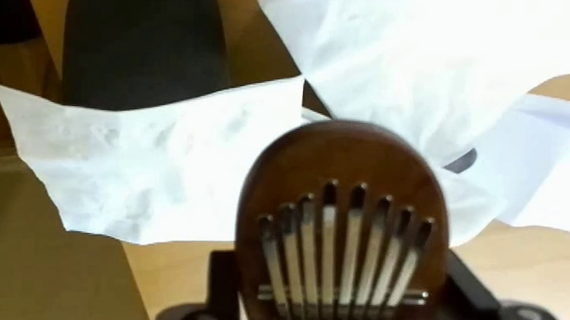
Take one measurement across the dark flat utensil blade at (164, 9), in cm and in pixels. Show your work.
Real size ~ 8.0 cm
Opposite edges: (66, 9), (219, 9)
Size in pixels = 219 - 66 = 153 px
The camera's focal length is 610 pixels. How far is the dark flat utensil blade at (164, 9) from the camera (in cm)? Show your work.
Depth = focal length * real size / size in pixels = 610 * 8.0 / 153 = 31.9 cm
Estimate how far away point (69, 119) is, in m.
0.308
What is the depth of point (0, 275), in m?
0.935
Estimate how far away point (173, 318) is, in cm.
13.9
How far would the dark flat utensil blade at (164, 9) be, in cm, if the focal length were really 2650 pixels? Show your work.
Depth = focal length * real size / size in pixels = 2650 * 8.0 / 153 = 138.6 cm
